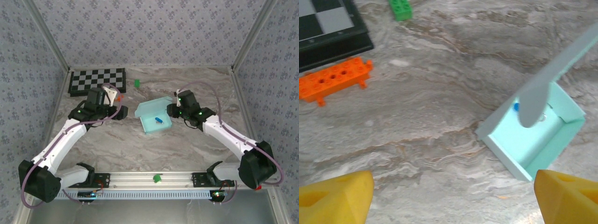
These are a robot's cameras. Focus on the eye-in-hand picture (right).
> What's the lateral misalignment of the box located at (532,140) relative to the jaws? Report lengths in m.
right: 0.137
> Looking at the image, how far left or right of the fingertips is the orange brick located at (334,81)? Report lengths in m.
left: 0.176
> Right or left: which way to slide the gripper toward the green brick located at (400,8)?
left
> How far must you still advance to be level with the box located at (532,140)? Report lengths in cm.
19.4
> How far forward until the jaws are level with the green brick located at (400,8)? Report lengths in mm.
306
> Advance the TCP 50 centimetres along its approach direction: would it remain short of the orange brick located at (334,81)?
no
